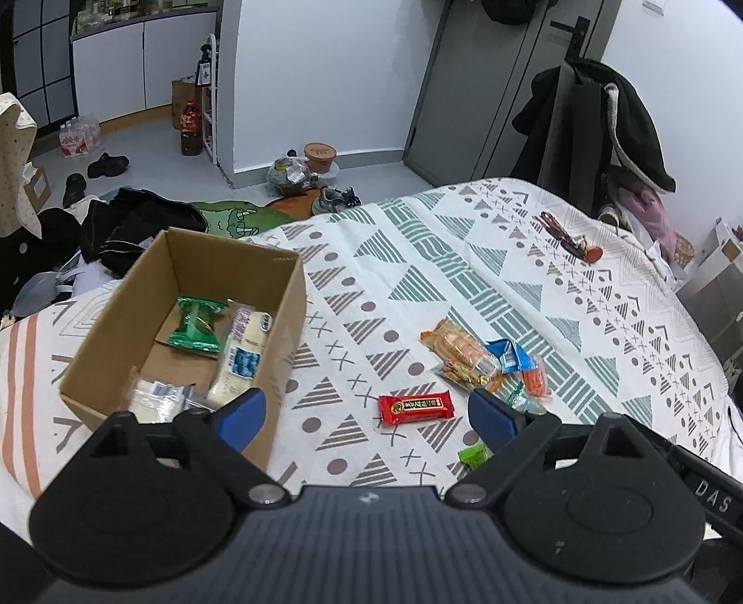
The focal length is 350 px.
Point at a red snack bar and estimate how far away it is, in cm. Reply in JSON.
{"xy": [398, 410], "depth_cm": 31.1}
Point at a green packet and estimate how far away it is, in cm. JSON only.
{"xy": [194, 334], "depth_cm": 31.3}
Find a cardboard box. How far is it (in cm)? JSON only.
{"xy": [184, 263], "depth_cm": 33.1}
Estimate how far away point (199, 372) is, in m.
0.312
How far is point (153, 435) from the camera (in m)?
0.078
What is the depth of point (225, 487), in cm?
6.1
